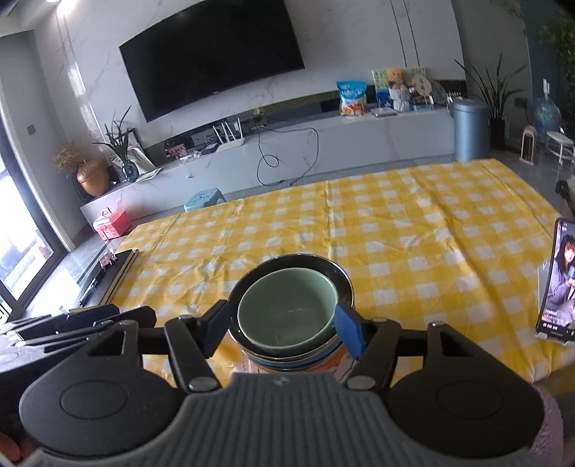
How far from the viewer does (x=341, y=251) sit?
0.46 metres

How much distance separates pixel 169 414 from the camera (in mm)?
43

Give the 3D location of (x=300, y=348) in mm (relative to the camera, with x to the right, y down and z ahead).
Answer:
(15, 90, 214)

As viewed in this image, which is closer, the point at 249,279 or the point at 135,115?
the point at 249,279

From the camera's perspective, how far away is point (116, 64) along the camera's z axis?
1.47 m

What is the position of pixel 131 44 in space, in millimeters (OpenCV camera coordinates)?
(-1095, -1431, 1311)

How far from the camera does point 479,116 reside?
43.76 inches

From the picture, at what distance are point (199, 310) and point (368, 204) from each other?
1.301ft

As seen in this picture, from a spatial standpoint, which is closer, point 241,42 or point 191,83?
point 241,42

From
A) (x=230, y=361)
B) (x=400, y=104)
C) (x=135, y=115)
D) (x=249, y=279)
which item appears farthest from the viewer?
(x=135, y=115)

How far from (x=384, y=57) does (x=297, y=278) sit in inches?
71.35

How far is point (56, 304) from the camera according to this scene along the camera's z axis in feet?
4.74

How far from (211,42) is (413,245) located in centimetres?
174.2

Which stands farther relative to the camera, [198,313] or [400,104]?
[400,104]

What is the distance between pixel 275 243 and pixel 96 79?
228.7 centimetres

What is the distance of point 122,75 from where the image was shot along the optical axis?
152.9 centimetres

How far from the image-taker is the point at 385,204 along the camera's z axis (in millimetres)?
534

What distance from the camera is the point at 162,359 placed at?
1.188 feet

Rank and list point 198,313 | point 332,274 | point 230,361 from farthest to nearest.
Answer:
point 198,313
point 230,361
point 332,274

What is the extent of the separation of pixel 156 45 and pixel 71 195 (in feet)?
5.43

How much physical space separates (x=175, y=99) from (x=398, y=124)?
1.51 meters

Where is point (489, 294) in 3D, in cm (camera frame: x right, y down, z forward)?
(28.7, 7.3, 28.9)

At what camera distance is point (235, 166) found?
1726mm
